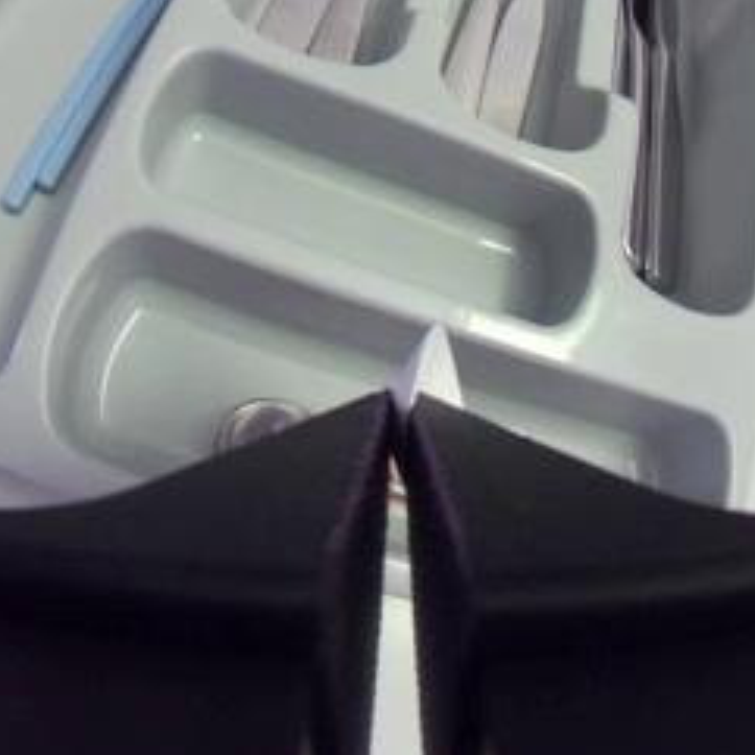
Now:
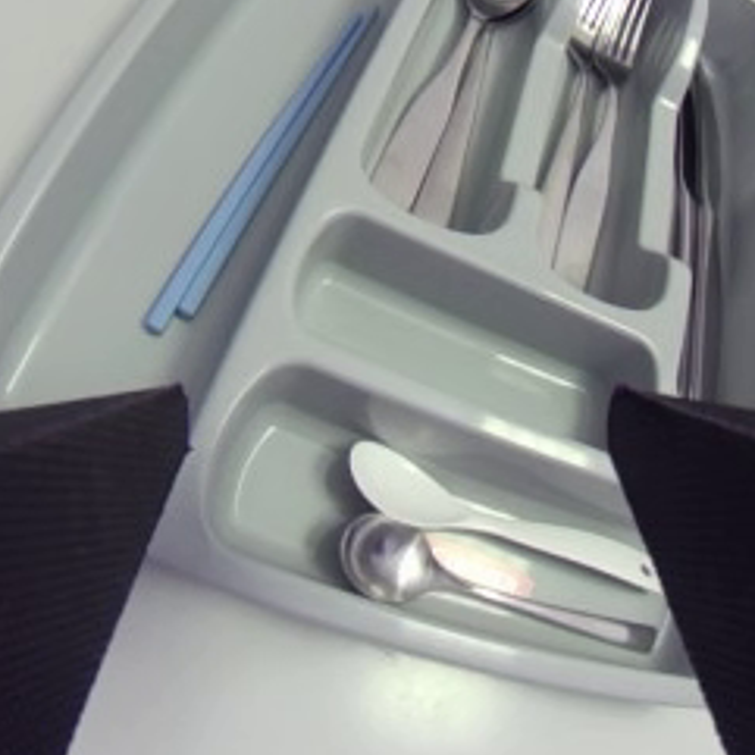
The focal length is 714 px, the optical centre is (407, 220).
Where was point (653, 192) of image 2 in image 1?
[593, 25]
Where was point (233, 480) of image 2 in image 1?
[96, 372]
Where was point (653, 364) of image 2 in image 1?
[592, 219]
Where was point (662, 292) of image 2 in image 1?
[602, 131]
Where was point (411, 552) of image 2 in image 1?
hidden
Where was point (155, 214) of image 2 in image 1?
[18, 82]
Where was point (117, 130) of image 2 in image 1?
out of view
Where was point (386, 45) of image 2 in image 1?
out of view
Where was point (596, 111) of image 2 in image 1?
out of view
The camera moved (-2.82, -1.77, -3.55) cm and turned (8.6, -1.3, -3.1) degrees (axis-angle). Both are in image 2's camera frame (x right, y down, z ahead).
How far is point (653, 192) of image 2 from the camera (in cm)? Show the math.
Match in image 1: (593, 25)
Lens distortion: too large to triangulate
Depth by eye ≈ 29.5 cm
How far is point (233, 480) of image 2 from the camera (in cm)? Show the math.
Match in image 1: (96, 372)
Lens distortion: too large to triangulate
Depth by eye ≈ 20.4 cm
